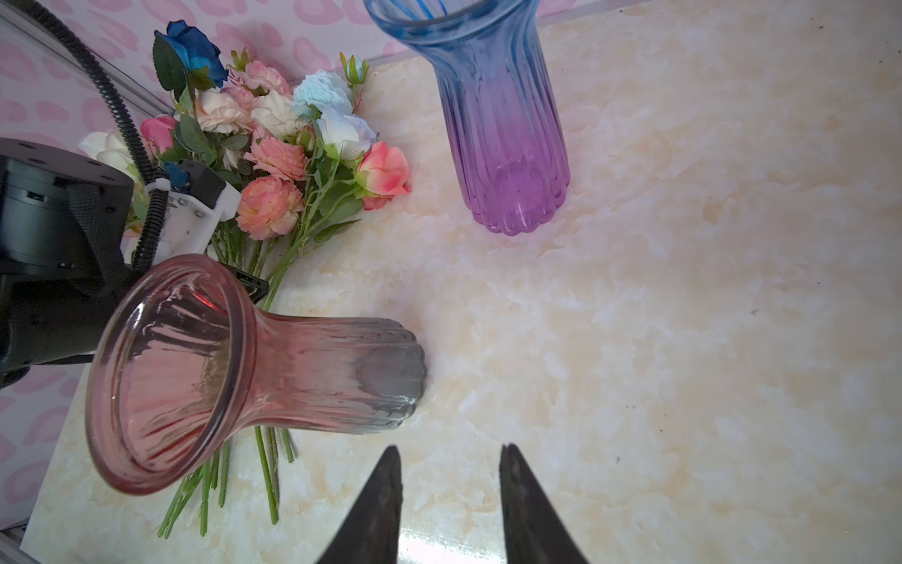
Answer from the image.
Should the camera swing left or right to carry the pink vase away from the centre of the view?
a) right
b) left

a) right

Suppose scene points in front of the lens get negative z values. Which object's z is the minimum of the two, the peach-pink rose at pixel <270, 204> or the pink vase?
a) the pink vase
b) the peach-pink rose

b) the peach-pink rose

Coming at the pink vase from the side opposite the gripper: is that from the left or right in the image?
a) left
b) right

a) left

